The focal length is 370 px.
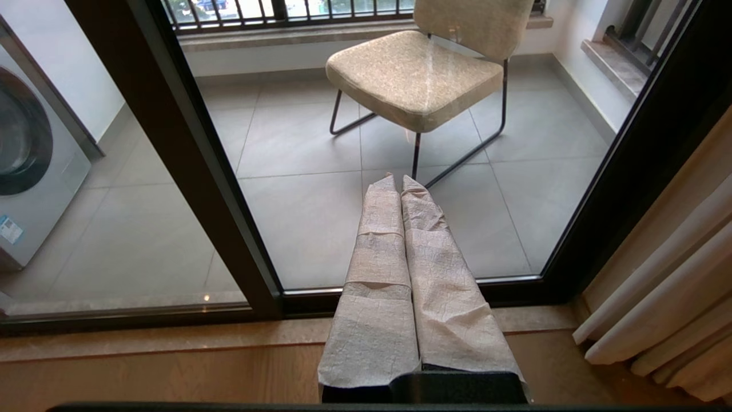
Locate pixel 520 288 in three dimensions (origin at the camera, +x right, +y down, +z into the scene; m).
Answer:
(0.500, 0.222, 1.249)

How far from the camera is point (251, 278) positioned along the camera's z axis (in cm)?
105.9

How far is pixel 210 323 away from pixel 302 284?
0.33 meters

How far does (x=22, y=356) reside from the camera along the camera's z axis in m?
1.21

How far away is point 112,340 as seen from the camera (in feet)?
4.01

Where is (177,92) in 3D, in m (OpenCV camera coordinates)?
(-0.332, -0.224, 0.637)

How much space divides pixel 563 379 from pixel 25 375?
164.4 centimetres

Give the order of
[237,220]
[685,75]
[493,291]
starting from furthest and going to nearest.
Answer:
[493,291] > [237,220] > [685,75]

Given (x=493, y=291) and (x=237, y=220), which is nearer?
(x=237, y=220)

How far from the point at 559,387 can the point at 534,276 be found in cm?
33.0

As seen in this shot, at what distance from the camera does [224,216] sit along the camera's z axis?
85.8cm

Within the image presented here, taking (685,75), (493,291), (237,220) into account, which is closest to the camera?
(685,75)

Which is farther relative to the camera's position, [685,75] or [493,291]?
[493,291]

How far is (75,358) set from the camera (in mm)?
1196

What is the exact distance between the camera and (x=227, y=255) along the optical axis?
967 millimetres

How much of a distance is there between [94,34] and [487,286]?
3.772 feet

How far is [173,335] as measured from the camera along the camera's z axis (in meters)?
1.23

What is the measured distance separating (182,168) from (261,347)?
682 mm

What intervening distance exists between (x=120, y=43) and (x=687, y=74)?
0.89 metres

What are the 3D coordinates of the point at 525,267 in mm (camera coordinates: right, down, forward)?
(518, 151, 1248)

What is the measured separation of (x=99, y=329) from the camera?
123.9 centimetres

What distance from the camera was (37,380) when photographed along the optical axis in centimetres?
116.0
